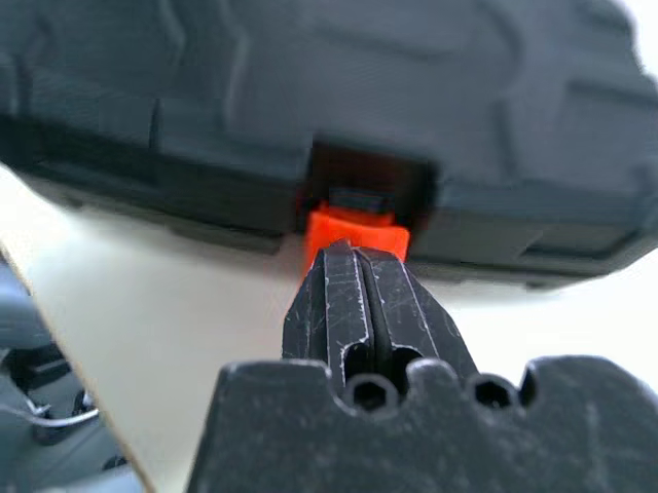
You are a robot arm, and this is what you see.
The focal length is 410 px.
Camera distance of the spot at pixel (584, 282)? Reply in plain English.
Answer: Estimated at 163mm.
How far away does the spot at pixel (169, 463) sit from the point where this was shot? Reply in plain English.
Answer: I'd say 112mm.
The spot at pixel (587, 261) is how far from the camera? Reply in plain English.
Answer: Roughly 136mm.
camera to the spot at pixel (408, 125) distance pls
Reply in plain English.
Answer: 114mm, roughly.
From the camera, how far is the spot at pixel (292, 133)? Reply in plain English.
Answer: I'd say 106mm.
